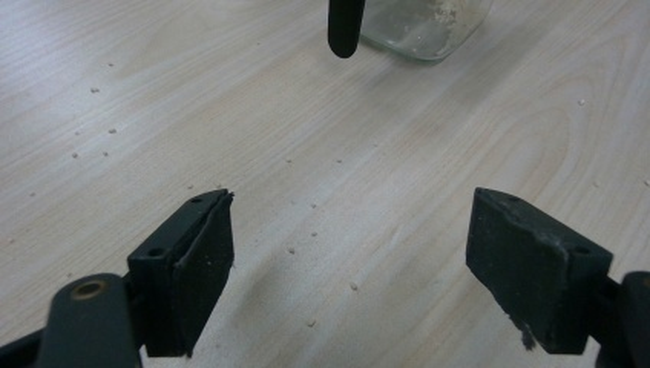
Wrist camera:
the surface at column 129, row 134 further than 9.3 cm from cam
Yep
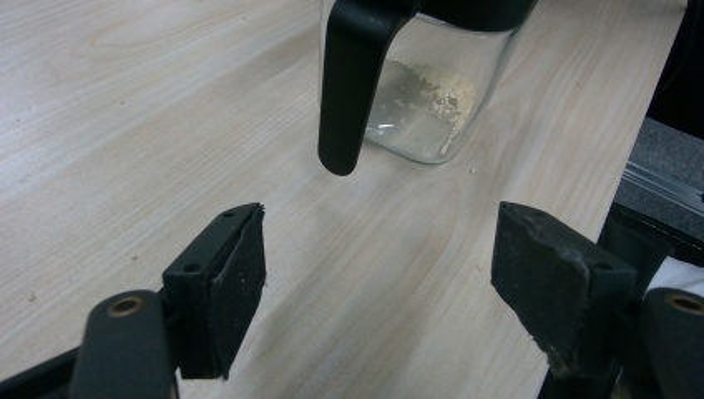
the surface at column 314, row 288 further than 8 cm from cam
Yep
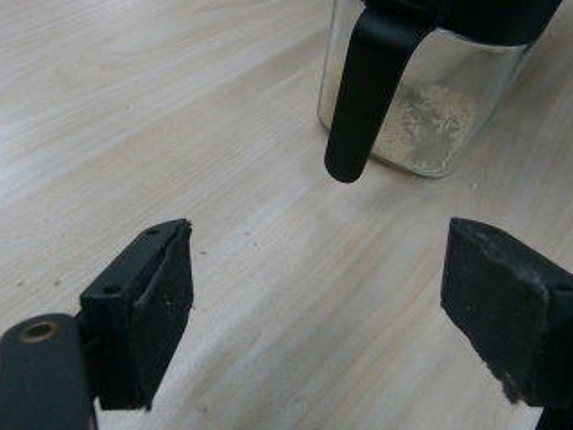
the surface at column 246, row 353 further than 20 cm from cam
Nope
